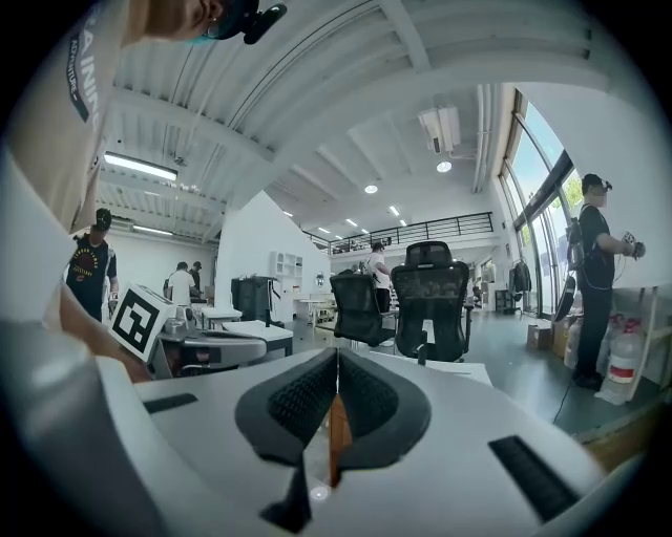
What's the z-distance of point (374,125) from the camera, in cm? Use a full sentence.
Measured from the camera, point (374,125) is 343.7 cm away.

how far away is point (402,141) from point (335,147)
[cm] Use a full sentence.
As the crow flies, point (335,147) to point (402,141) is 208.2 cm.

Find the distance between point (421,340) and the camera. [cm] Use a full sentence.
Point (421,340) lies at roughly 66.0 cm from the camera.

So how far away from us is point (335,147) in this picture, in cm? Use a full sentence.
Measured from the camera, point (335,147) is 427.8 cm away.

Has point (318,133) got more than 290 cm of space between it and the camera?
no

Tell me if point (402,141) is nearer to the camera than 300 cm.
no

